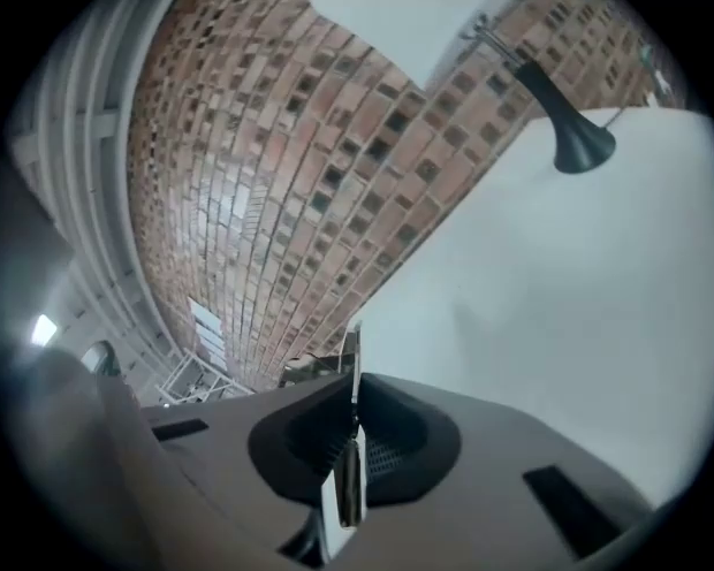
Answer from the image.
**Give me the depth of the spot at (x=287, y=221). (Unit: meters) No need to be exact. Reply in plain English.**
The camera sees the spot at (x=287, y=221) at a depth of 0.47 meters.

**Estimate how far from the lens the spot at (x=492, y=220) is. (Unit: meters) No need to be exact. Reply in plain English.**
Along the camera's viewing axis, the spot at (x=492, y=220) is 0.21 meters out.

**Which is closest to the camera between the spot at (x=323, y=246) and the spot at (x=326, y=345)? Reply in plain English.**
Comparing the spot at (x=323, y=246) and the spot at (x=326, y=345), the smaller distance from the camera belongs to the spot at (x=323, y=246).

